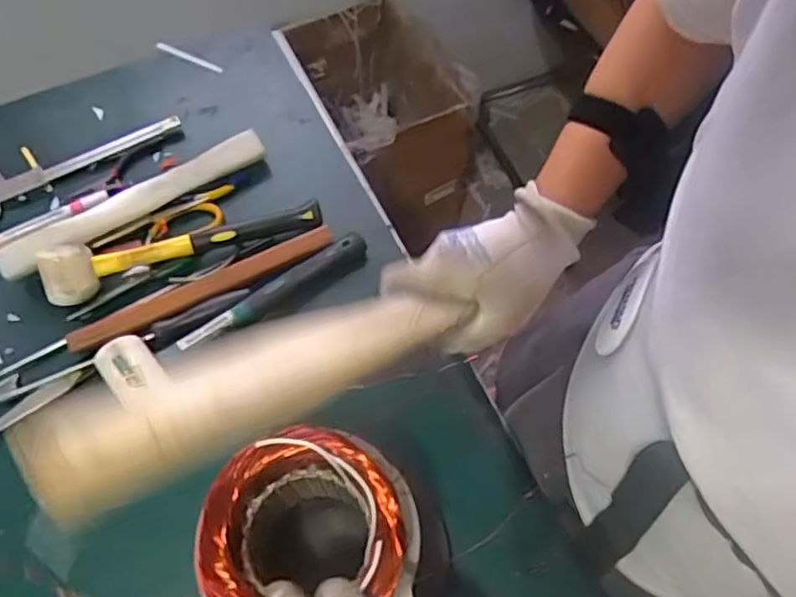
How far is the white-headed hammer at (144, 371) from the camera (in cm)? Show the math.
Edge pixels: (99, 373), (366, 251)
True span across the view ≈ 28.7 cm
Span in the image = √((366 − 99)² + (373 − 251)²) = 294 px
Focal length ≈ 650 px
Distance from the camera = focal length × true span / span in the image = 650 × 28.7 / 294 = 63.5 cm
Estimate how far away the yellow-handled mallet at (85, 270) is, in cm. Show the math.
Edge pixels: (40, 279), (321, 224)
True span across the view ≈ 29.4 cm
Span in the image = √((321 − 40)² + (279 − 224)²) = 286 px
Distance from the camera = focal length × true span / span in the image = 650 × 29.4 / 286 = 66.8 cm
